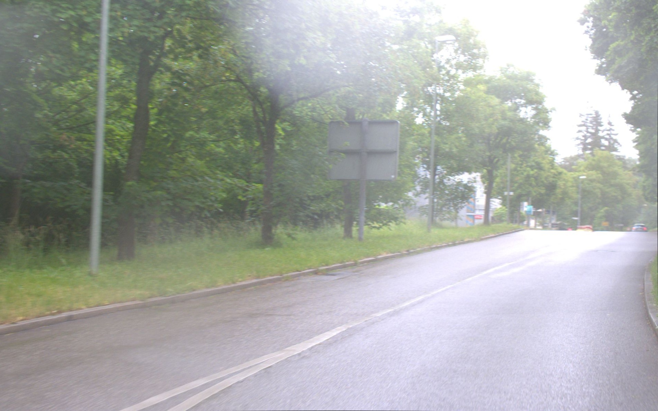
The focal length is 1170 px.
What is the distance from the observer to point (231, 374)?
33.1ft

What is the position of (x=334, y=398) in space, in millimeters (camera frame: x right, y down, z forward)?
(63, 1469, 8808)

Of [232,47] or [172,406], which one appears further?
[232,47]

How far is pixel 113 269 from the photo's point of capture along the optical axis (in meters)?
21.5

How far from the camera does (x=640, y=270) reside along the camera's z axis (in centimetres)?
2795

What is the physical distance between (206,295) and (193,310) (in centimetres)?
213

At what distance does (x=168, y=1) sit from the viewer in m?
22.8

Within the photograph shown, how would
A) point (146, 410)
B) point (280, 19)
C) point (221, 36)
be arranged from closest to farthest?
point (146, 410), point (280, 19), point (221, 36)

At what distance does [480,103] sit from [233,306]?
159 feet

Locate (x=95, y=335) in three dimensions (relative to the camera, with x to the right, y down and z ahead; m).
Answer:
(-2.61, 1.51, 13.23)

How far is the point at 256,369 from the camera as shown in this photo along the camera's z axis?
1028 centimetres

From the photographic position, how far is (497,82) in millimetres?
75716

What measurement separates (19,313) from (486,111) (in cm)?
5266

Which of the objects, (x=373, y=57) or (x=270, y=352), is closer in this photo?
(x=270, y=352)

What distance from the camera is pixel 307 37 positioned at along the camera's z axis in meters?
23.6

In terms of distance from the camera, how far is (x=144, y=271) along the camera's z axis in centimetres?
2069

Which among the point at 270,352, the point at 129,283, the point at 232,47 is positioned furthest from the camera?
the point at 232,47

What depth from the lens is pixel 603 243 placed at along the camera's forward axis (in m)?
77.6

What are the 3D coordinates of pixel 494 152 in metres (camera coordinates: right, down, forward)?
(10.32, -2.99, 72.41)

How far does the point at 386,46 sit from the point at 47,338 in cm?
2379

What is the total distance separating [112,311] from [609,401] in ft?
27.1

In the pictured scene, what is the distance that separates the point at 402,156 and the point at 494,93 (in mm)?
35892

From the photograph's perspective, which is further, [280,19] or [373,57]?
[373,57]
